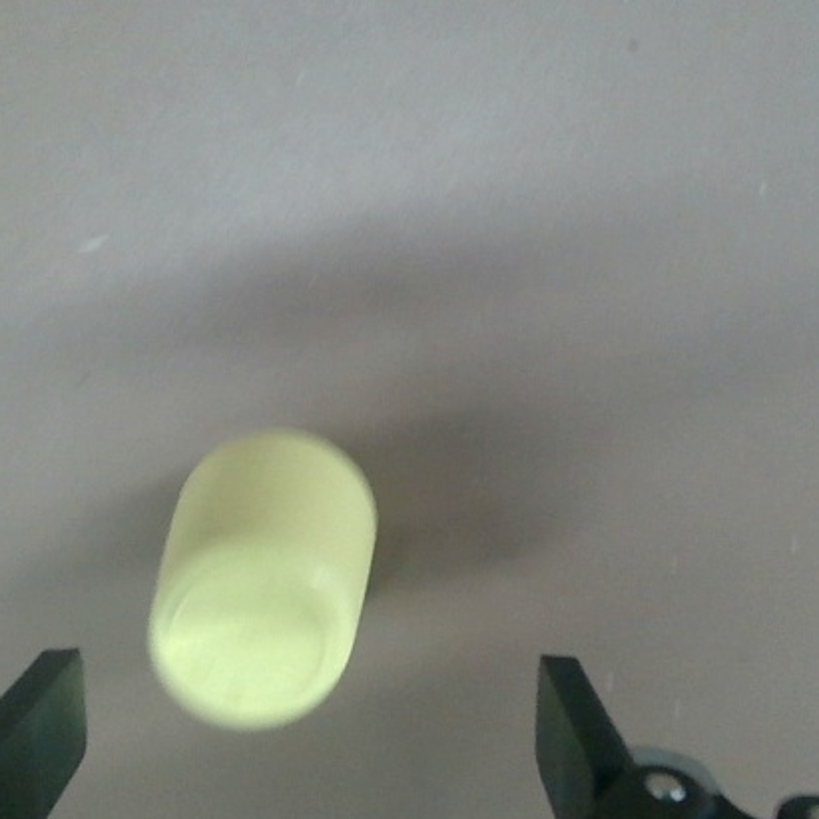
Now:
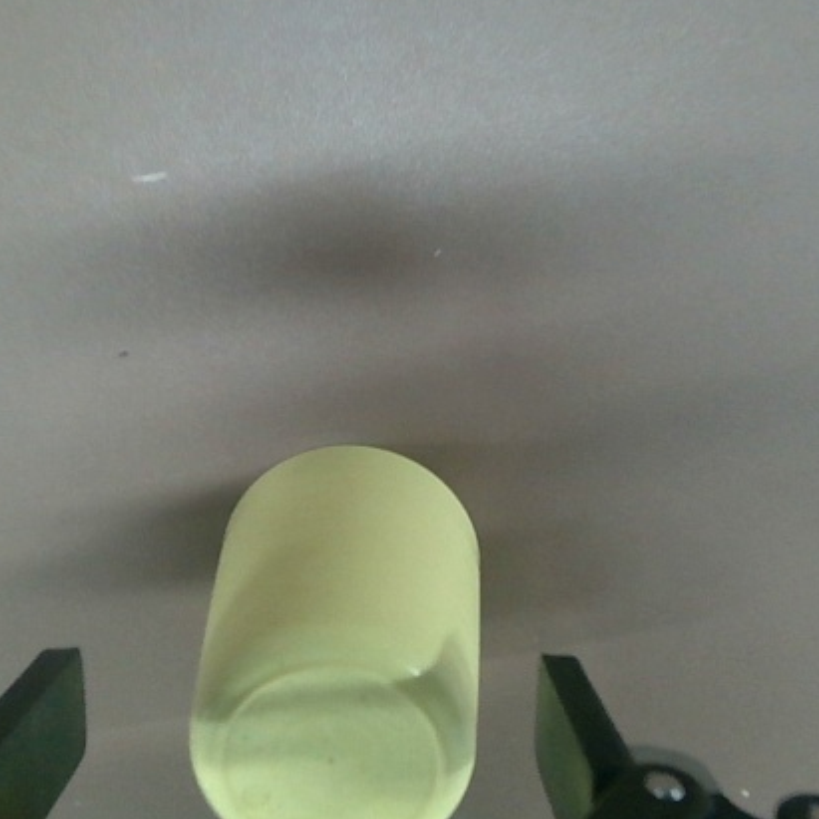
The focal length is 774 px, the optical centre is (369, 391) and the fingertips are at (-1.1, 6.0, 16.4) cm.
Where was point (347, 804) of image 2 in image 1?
[266, 669]
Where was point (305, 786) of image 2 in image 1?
[235, 660]
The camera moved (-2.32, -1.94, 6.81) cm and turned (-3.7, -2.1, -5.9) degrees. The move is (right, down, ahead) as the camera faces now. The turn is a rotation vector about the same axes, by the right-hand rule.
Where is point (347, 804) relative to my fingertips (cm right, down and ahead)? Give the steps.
In image 1: (266, 669)
Lens distortion: small
With the camera's turn undone = (266, 669) rotated by (3.7, 2.1, 5.9) degrees = (272, 602)
Disparity in y = 602 - 804 = -202 px
Pixels from centre = 602 - 391 = 211 px
Depth = (focal length * move down - pixels from centre * move ahead) / disparity = (774 * (-1.94) - 211 * 6.81) / (-202) = (-1501.56 - 1436.91) / (-202) = -2938.47 / (-202) = 14.5 cm
Right of the camera = (x - centre x) * depth / focal length = (347 - 369) * 14.5 / 774 = -0.4 cm
Down from the camera = (y - centre y) * depth / focal length = (804 - 391) * 14.5 / 774 = 7.7 cm
Offset = (right, down, depth) - fingertips = (-0.4, 7.7, 14.5) - (-1.1, 6.0, 16.4) = (0.7, 1.7, -1.9) cm
Would closing now pinch that exact spot? maybe
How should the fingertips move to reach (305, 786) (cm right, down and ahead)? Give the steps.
In image 1: (235, 660)
Lens distortion: small
With the camera's turn undone = (235, 660) rotated by (3.7, 2.1, 5.9) degrees = (243, 591)
Disparity in y = 591 - 786 = -195 px
Pixels from centre = 591 - 391 = 200 px
Depth = (focal length * move down - pixels from centre * move ahead) / disparity = (774 * (-1.94) - 200 * 6.81) / (-195) = (-1501.56 - 1362) / (-195) = -2863.56 / (-195) = 14.7 cm
Right of the camera = (x - centre x) * depth / focal length = (305 - 369) * 14.7 / 774 = -1.2 cm
Down from the camera = (y - centre y) * depth / focal length = (786 - 391) * 14.7 / 774 = 7.5 cm
Offset = (right, down, depth) - fingertips = (-1.2, 7.5, 14.7) - (-1.1, 6.0, 16.4) = (-0.1, 1.5, -1.7) cm
Would closing now pinch that exact spot? maybe
